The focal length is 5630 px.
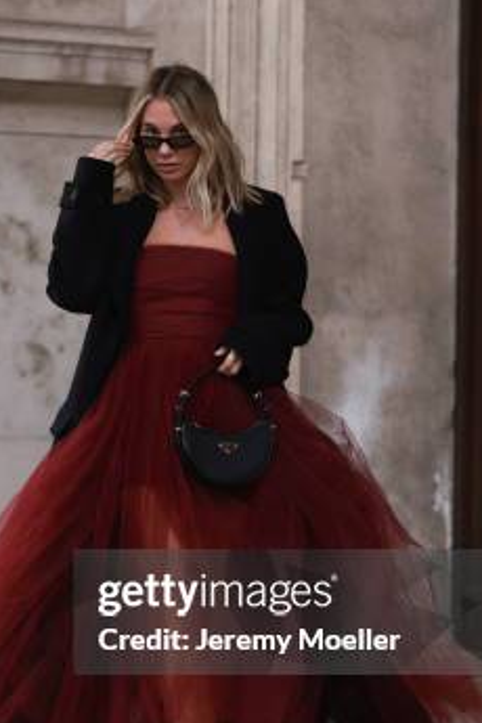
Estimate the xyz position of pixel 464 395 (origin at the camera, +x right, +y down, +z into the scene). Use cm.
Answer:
(67, 10, 1682)

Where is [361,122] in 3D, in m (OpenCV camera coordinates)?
(0.35, -0.70, 16.45)

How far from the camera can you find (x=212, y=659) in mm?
13668

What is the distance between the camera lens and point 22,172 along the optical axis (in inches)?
679

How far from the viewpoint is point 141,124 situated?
14.0 metres

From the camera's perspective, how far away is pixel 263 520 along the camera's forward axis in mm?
13921

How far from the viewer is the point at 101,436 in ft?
46.4

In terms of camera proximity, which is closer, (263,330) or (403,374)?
(263,330)

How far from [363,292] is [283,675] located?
2814 millimetres

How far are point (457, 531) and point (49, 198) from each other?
167 cm

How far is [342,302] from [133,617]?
121 inches

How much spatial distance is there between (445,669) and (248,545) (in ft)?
3.37

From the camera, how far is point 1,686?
551 inches

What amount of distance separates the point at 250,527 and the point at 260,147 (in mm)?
2696

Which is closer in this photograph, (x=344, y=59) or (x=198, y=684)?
(x=198, y=684)

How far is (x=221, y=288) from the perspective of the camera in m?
14.2

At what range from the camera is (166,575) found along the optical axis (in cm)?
1371

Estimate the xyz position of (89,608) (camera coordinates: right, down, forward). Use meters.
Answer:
(-0.37, 0.61, 13.77)

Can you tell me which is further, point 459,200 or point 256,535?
point 459,200

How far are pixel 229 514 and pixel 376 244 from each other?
2839 mm

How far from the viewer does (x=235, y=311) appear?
1421cm
